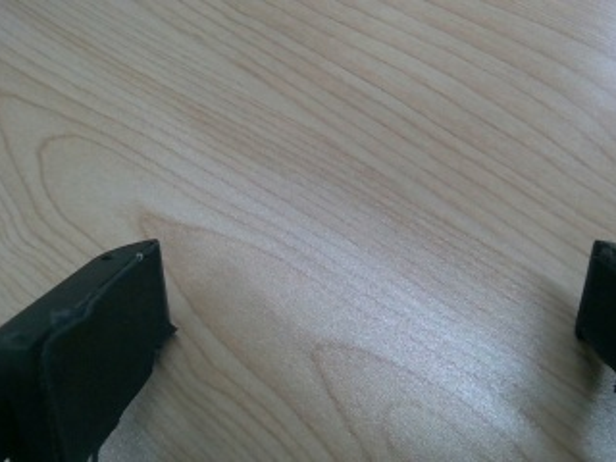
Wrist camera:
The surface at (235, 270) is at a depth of 105 mm.
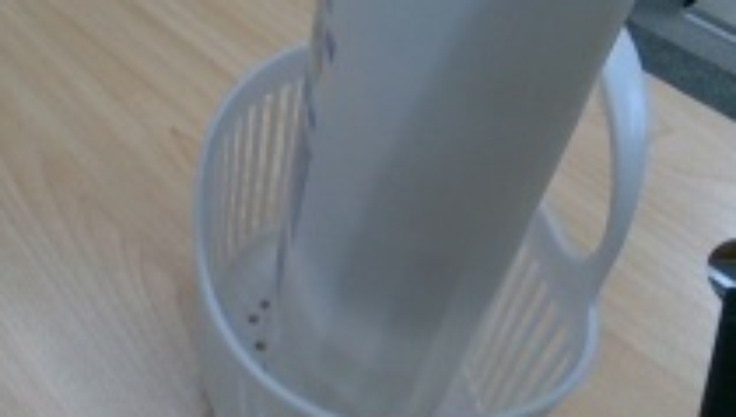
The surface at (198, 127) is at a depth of 345 mm.
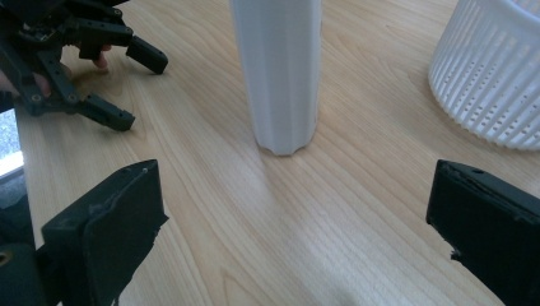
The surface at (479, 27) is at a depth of 176 mm.
